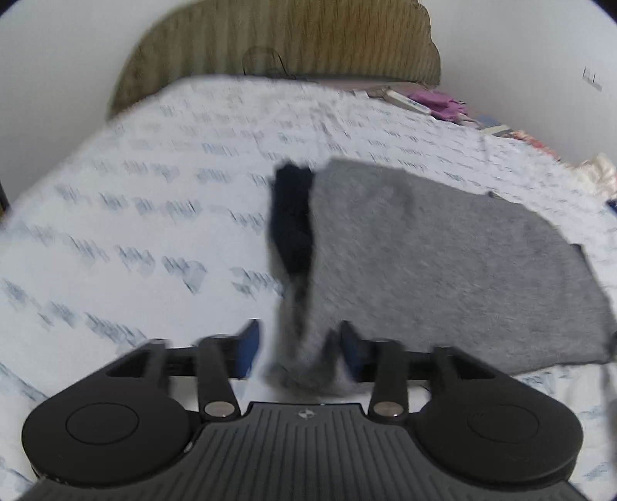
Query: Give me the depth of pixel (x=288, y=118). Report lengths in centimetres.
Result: 45.2
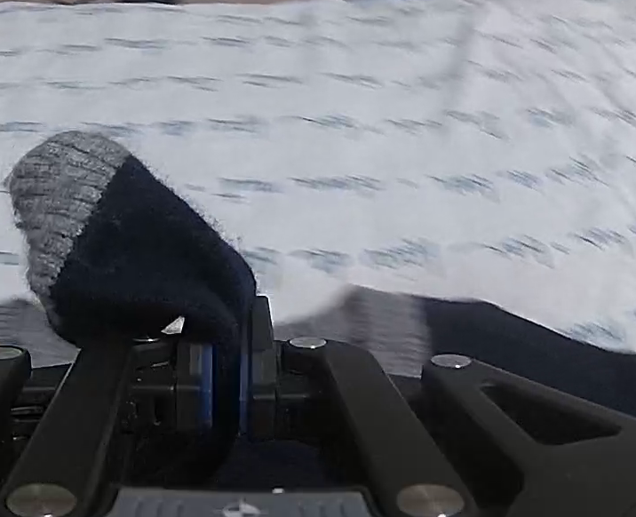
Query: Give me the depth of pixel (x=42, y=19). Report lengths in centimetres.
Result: 53.8
